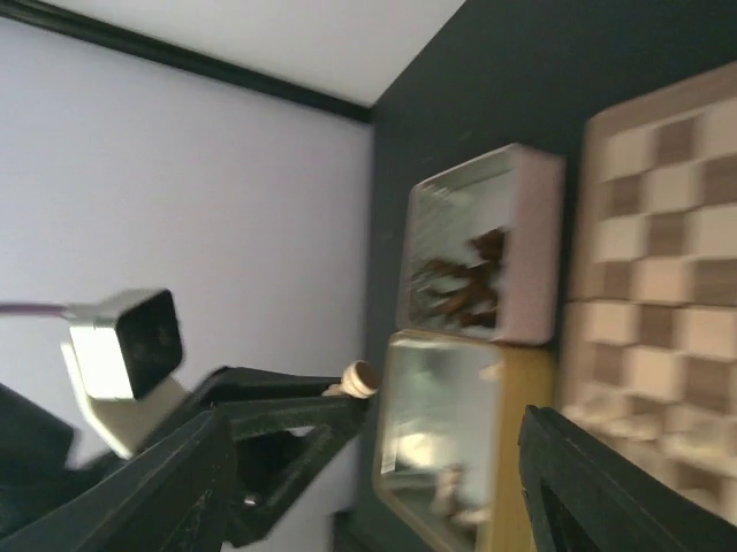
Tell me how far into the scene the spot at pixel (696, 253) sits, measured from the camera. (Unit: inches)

10.3

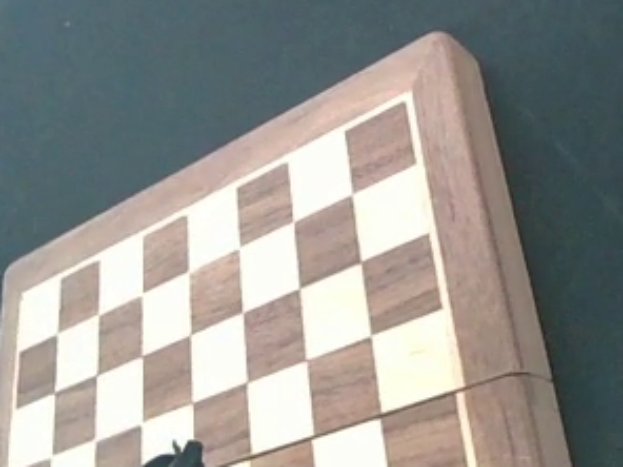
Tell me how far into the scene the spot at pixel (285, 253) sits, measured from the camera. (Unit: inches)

13.4

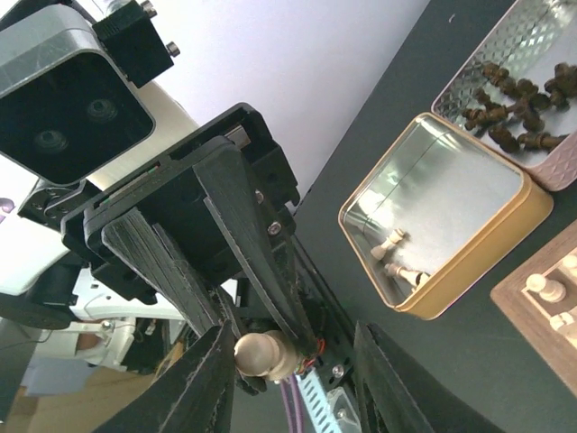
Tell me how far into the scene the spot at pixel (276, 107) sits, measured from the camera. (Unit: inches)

26.9

